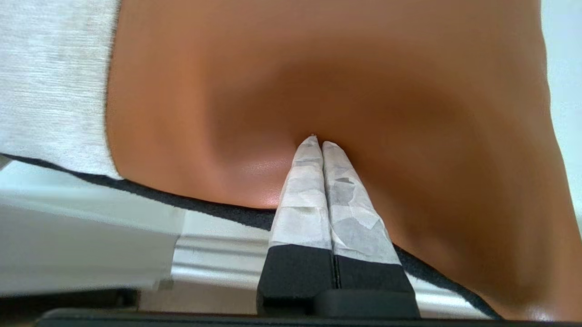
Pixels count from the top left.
d(the surface at 88,253, the surface at 123,222) (cm) = 7.5
range to the surface at 172,255 (cm) = 67.5
depth of the surface at 161,219 (cm) = 61.6
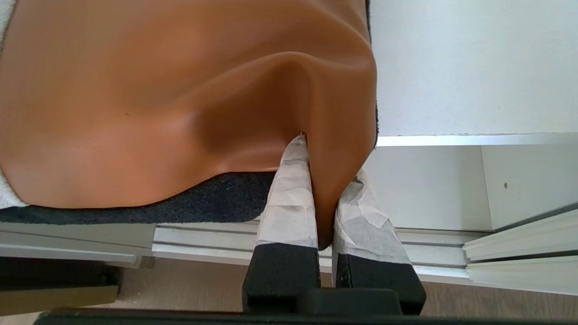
d(the surface at 490,311, the surface at 462,77) (cm) = 62.0
range to the surface at 484,179 (cm) = 60.8
depth of the surface at 396,50 (cm) = 23.4
